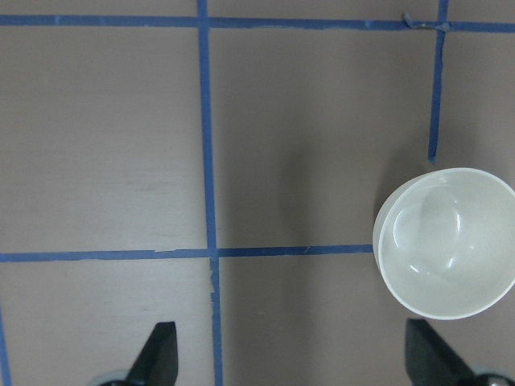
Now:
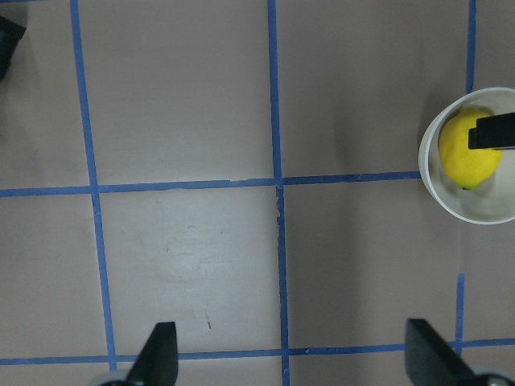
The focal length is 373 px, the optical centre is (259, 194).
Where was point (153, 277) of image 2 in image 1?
[62, 359]
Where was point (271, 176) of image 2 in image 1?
[204, 247]
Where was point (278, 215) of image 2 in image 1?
[213, 290]
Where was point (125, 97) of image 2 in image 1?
[25, 150]
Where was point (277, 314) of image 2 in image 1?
out of view
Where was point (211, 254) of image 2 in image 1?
[132, 334]
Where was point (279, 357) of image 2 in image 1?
out of view
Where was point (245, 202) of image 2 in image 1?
[173, 275]
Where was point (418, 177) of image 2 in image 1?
[372, 253]
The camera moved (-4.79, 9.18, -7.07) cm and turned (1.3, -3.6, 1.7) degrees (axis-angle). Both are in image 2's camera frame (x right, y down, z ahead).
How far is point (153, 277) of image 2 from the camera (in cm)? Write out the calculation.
Same point in image 1: (62, 359)
Lens distortion: small
Without the rotation = (62, 359) rotated by (-1.3, 3.6, -1.7) degrees = (94, 369)
Disparity in y = 369 - 277 = 92 px
Pixels from centre = 369 - 194 = 175 px
Depth = (focal length × move down - pixels from centre × move ahead) / disparity = (373 × 9.18 - 175 × (-7.07)) / 92 = (3424.14 - (-1237.25)) / 92 = 4661.39 / 92 = 50.7 cm
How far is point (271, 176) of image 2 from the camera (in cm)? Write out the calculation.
Same point in image 1: (204, 247)
Lens distortion: small
Without the rotation = (204, 247) rotated by (-1.3, 3.6, -1.7) degrees = (229, 257)
Disparity in y = 257 - 176 = 81 px
Pixels from centre = 257 - 194 = 63 px
Depth = (focal length × move down - pixels from centre × move ahead) / disparity = (373 × 9.18 - 63 × (-7.07)) / 81 = (3424.14 - (-445.41)) / 81 = 3869.55 / 81 = 47.8 cm
